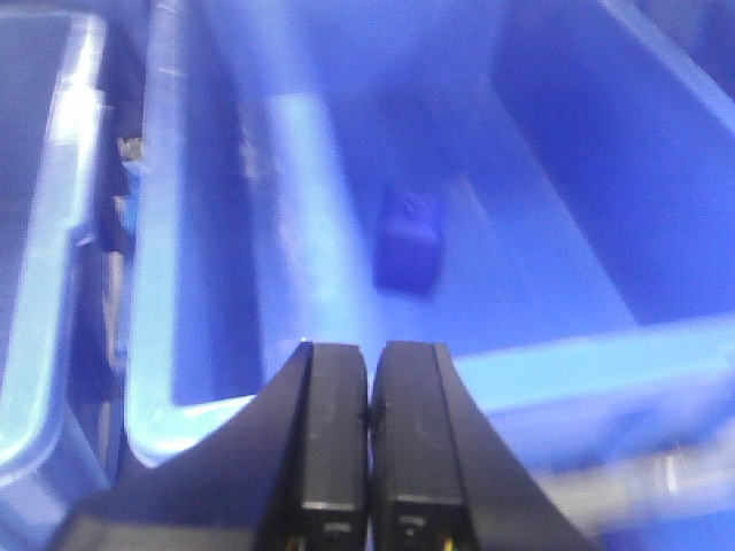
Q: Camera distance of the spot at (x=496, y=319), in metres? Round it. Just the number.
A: 0.44
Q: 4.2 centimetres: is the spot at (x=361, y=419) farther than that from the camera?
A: Yes.
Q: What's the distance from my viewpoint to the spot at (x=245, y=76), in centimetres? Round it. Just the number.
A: 59
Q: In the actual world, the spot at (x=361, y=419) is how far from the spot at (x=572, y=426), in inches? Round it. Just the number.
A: 9
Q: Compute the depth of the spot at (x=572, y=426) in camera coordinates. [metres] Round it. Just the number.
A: 0.29
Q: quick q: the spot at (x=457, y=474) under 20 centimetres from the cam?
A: Yes.
